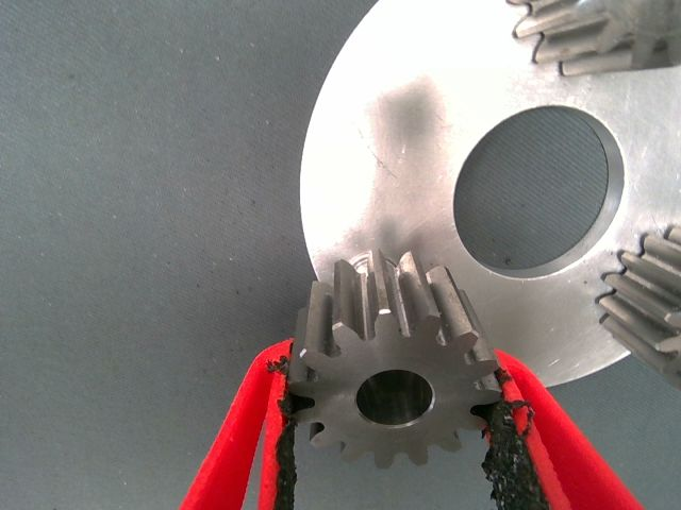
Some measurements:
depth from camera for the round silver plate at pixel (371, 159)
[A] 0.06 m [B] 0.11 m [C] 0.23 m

[B]

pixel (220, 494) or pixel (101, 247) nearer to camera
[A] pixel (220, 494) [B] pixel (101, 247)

[A]

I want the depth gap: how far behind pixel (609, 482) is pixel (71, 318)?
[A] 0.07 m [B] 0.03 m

[A]

